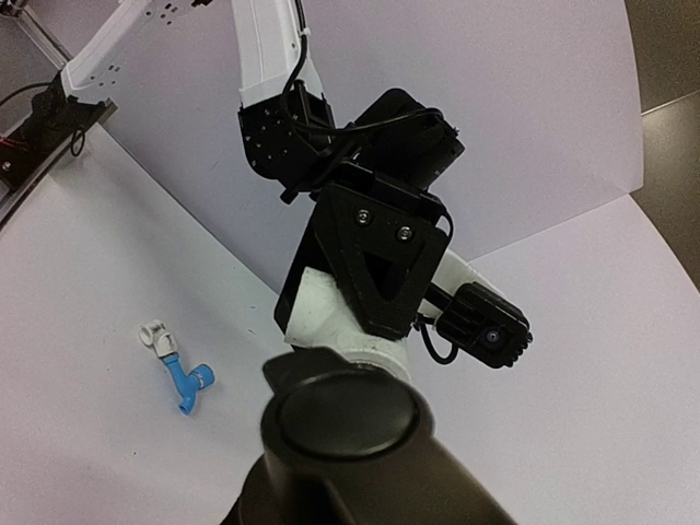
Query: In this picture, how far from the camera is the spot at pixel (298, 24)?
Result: 26.8 centimeters or so.
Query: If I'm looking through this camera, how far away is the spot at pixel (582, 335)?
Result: 64.4 centimeters or so.
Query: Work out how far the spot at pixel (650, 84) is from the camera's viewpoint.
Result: It's roughly 87.6 centimeters from the lens.
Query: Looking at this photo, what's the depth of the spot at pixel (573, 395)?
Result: Around 58.8 centimeters.
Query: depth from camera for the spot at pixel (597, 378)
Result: Close to 57.8 centimeters.
